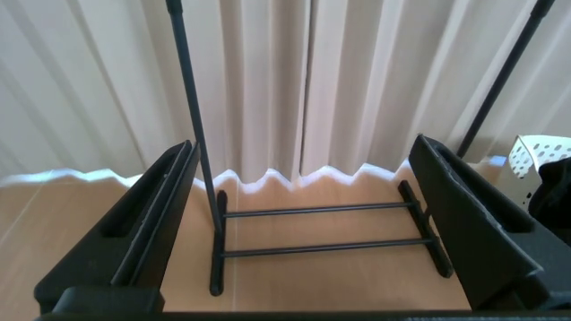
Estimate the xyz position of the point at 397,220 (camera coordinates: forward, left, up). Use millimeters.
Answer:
(1144, -434, -231)

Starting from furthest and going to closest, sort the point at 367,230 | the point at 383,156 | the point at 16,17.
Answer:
the point at 383,156
the point at 367,230
the point at 16,17

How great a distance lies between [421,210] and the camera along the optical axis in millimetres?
1143

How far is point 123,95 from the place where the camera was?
0.968 m

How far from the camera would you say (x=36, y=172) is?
4.020 feet

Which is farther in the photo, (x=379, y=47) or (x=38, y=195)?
(x=38, y=195)

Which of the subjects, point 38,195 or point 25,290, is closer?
point 25,290

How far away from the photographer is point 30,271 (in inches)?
37.85

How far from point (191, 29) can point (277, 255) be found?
0.776 meters

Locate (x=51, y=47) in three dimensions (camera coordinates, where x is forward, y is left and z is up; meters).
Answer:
(0.868, 0.703, 0.341)

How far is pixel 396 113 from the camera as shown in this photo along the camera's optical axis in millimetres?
1141

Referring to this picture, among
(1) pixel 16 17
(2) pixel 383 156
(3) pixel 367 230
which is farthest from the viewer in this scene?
(2) pixel 383 156

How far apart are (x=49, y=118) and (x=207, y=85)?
607mm

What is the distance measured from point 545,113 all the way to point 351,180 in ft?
2.754

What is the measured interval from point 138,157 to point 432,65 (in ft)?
3.776

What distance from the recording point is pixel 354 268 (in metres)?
0.997

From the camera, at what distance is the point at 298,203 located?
1202mm

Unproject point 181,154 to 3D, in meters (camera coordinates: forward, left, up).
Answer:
(0.194, 0.069, 0.004)

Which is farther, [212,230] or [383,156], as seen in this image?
[383,156]

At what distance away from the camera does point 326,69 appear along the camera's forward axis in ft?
3.156

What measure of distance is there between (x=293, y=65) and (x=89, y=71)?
652mm

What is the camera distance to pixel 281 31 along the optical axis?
2.911 ft

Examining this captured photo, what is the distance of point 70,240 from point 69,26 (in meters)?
0.736
